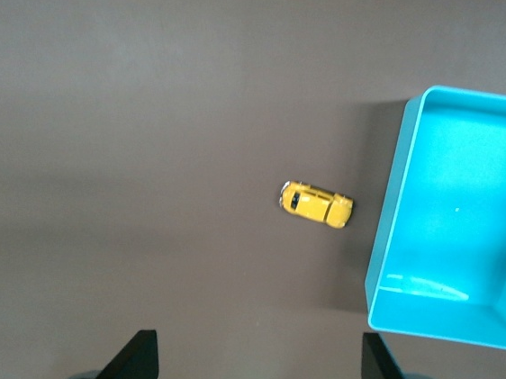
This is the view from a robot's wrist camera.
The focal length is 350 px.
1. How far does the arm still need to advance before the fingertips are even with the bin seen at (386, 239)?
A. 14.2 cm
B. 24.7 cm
B
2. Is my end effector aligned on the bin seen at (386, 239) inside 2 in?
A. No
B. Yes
A
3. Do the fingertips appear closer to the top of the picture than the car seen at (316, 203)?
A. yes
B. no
B
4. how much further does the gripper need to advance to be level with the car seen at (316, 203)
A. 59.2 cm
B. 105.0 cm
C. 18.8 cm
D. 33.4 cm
D
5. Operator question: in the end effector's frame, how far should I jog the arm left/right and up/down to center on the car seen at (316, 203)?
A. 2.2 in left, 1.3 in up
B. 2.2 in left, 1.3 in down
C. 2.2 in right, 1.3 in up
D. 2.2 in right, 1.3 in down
C
